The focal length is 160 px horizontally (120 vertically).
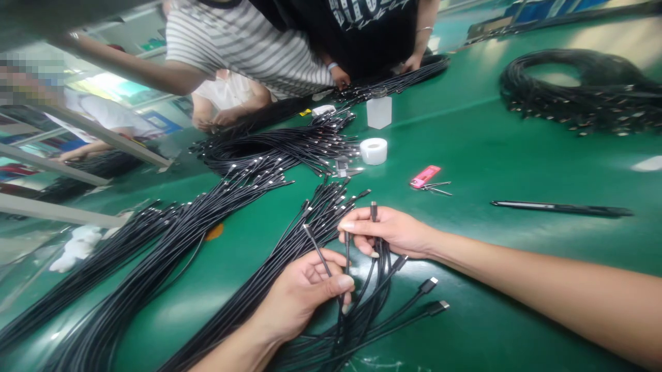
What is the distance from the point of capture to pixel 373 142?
37.5 centimetres

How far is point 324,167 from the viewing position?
430 millimetres

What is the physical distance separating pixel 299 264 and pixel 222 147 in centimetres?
55.9

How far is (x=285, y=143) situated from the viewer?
480 mm

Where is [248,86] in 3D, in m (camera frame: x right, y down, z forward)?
(-0.441, -0.693, 0.847)

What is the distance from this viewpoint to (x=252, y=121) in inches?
28.32

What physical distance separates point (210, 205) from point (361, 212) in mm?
361

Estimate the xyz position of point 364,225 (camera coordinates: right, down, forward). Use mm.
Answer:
(41, 67, 217)

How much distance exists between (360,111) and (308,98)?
0.350 metres

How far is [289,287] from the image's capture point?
19.0cm

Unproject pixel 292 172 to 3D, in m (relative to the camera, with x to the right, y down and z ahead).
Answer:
(-0.112, -0.057, 0.453)

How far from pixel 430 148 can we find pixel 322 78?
69.7 cm

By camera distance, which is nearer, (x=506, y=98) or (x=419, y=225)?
(x=419, y=225)

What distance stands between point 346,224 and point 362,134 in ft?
1.318

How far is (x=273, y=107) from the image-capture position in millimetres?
794

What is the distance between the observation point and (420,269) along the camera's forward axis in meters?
0.234

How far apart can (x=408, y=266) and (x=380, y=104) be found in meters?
0.494

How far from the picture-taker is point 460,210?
0.281 meters

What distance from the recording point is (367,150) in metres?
0.381
